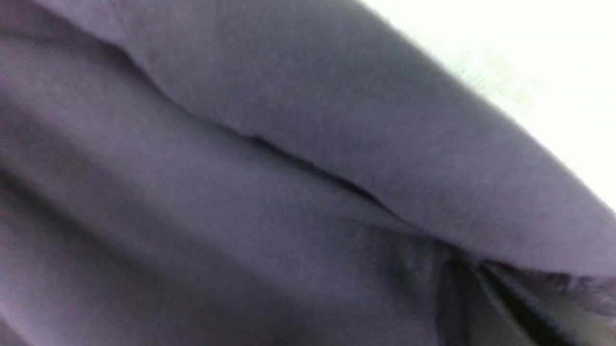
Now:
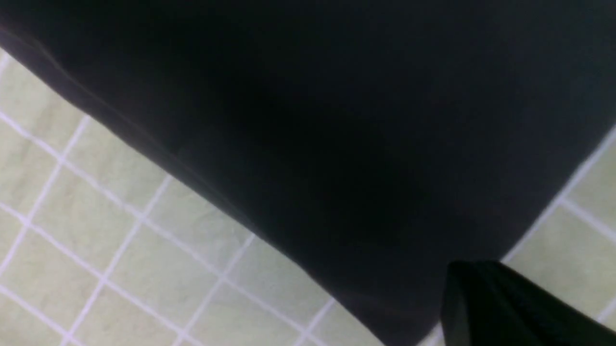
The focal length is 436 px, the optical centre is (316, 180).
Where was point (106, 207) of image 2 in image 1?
out of view
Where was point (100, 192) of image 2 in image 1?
out of view
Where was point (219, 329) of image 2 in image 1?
out of view
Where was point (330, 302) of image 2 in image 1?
out of view
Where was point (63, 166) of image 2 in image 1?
out of view
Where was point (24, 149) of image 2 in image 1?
out of view
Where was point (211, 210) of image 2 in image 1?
out of view
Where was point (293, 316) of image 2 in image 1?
out of view
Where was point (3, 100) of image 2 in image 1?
out of view
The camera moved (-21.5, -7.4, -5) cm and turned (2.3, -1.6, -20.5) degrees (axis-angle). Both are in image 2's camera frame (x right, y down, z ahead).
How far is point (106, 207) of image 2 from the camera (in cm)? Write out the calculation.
Match in image 1: out of view, so can't triangulate
Depth by eye ≈ 21.1 cm
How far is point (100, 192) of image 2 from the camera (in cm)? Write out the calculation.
Match in image 1: out of view, so can't triangulate
Depth by eye ≈ 21.0 cm
